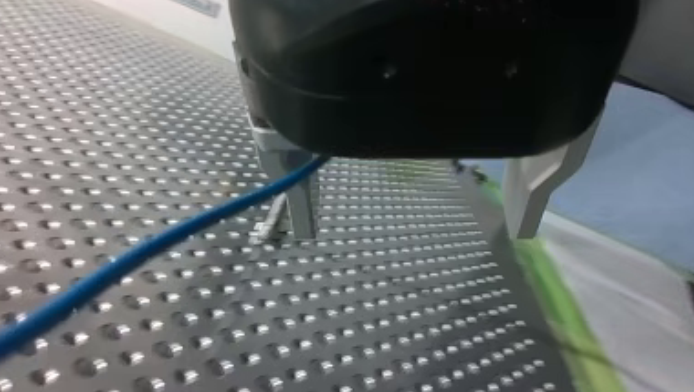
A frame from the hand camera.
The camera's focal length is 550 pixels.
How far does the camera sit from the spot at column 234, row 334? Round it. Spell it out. Twenty-three centimetres
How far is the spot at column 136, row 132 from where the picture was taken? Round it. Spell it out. Thirty-seven centimetres
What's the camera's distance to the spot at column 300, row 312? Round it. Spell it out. Twenty-six centimetres
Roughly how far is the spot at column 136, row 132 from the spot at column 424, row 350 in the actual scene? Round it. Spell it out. Twenty-three centimetres
